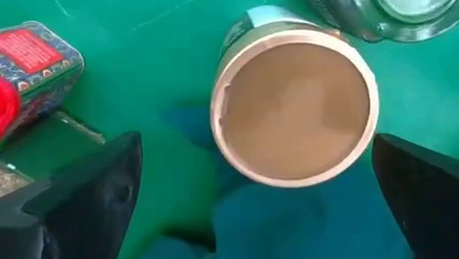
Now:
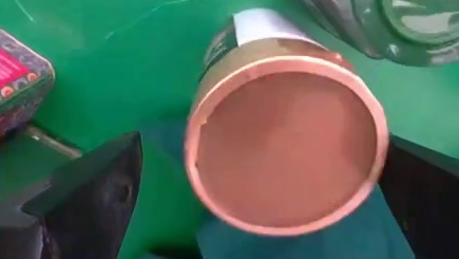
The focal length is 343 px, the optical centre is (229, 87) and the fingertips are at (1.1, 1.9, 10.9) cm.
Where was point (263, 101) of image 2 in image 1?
[275, 68]
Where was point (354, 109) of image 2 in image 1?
[350, 77]
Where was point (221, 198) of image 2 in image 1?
[240, 153]
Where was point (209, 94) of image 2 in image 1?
[231, 62]
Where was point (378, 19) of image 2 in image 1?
[371, 2]
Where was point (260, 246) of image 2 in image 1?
[268, 220]
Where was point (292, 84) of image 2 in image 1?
[300, 55]
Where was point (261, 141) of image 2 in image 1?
[273, 104]
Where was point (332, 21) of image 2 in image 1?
[333, 10]
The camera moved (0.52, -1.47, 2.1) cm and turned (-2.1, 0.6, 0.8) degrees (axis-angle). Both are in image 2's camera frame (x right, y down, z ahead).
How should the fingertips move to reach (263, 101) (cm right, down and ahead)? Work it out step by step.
Match in image 1: (275, 68)
Lens distortion: small
Without the rotation = (275, 68) rotated by (2.1, -0.6, -0.8) degrees = (271, 55)
Disparity in y = 55 - 101 = -46 px
Pixels from centre = 55 - 87 = -32 px
Depth = (focal length * move down - pixels from centre * move ahead) / disparity = (343 * (-1.47) - (-32) * 2.1) / (-46) = (-504.21 - (-67.2)) / (-46) = -437.01 / (-46) = 9.5 cm
Right of the camera = (x - centre x) * depth / focal length = (263 - 229) * 9.5 / 343 = 0.9 cm
Down from the camera = (y - centre y) * depth / focal length = (101 - 87) * 9.5 / 343 = 0.4 cm
From the fingertips = (right, down, depth) - fingertips = (0.9, 0.4, 9.5) - (1.1, 1.9, 10.9) = (-0.2, -1.5, -1.4) cm
Would the fingertips close on that exact spot? no
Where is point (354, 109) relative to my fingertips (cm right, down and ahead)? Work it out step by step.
Match in image 1: (350, 77)
Lens distortion: small
Without the rotation = (350, 77) rotated by (2.1, -0.6, -0.8) degrees = (346, 63)
Disparity in y = 63 - 109 = -46 px
Pixels from centre = 63 - 87 = -24 px
Depth = (focal length * move down - pixels from centre * move ahead) / disparity = (343 * (-1.47) - (-24) * 2.1) / (-46) = (-504.21 - (-50.4)) / (-46) = -453.81 / (-46) = 9.9 cm
Right of the camera = (x - centre x) * depth / focal length = (354 - 229) * 9.9 / 343 = 3.6 cm
Down from the camera = (y - centre y) * depth / focal length = (109 - 87) * 9.9 / 343 = 0.6 cm
From the fingertips = (right, down, depth) - fingertips = (3.6, 0.6, 9.9) - (1.1, 1.9, 10.9) = (2.5, -1.3, -1.0) cm
Would the fingertips close on that exact spot? maybe
